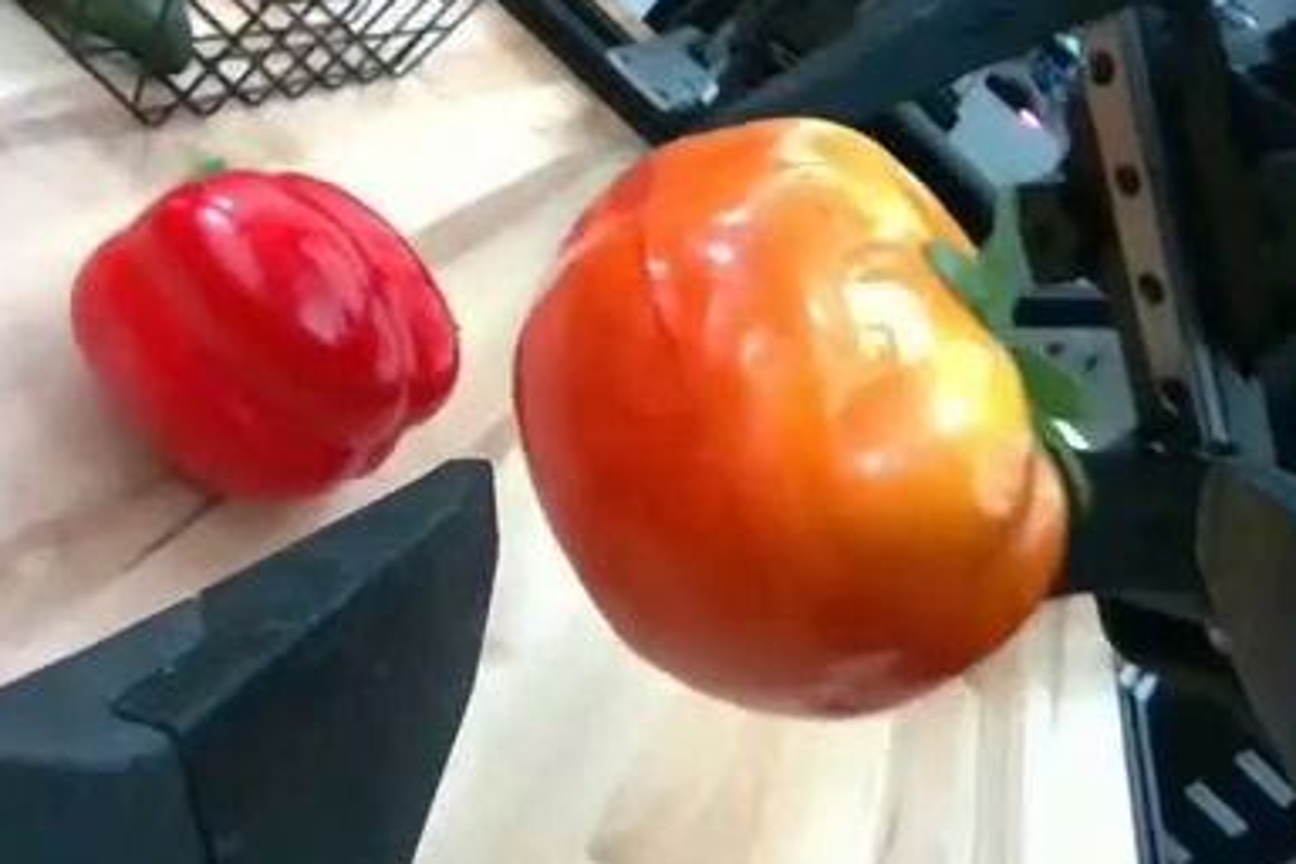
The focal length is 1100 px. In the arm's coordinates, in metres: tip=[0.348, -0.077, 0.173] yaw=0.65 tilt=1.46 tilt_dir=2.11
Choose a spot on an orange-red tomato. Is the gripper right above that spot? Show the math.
Orange-red tomato: at (794, 477)
Spot straight below the gripper: (823, 531)
Error right in the picture ≈ -0.005 m
Error up in the picture ≈ 0.003 m
Picture right, in the arm's axes = (cos(yaw), sin(yaw)) = (cos(0.65), sin(0.65)) = (0.796, 0.605)
Picture up, in the arm's axes = (-sin(yaw), cos(yaw)) = (-0.605, 0.796)
Move = error right · picture right + error up · picture up = -0.005 · (0.796, 0.605) + 0.003 · (-0.605, 0.796) = (-0.006, -0.001) m
Goal = tip + move = (0.348, -0.077) + (-0.006, -0.001) = (0.342, -0.078) m
Distance to move = √((-0.006)² + (-0.001)²) = 0.006 m
Lined up (within 0.02 m)? 0.006 < 0.02, so yes
